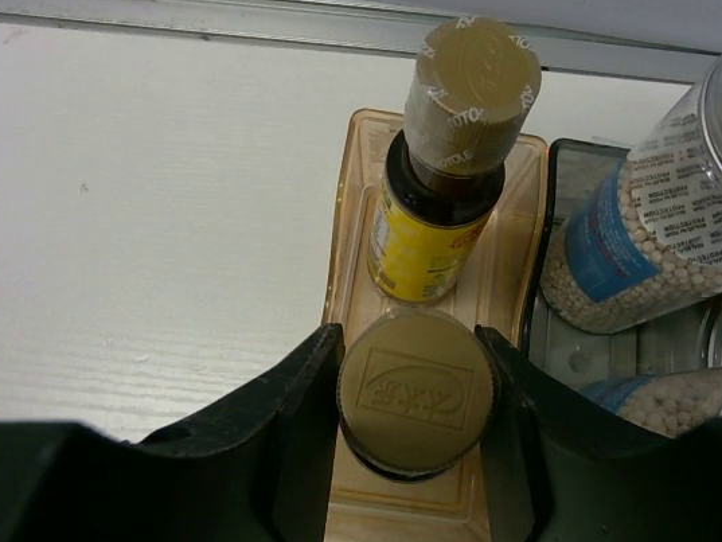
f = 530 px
Q1. Set the gripper width for the tan cap @ x=416, y=396: how wide is it (mm)?
A1. 30 millimetres

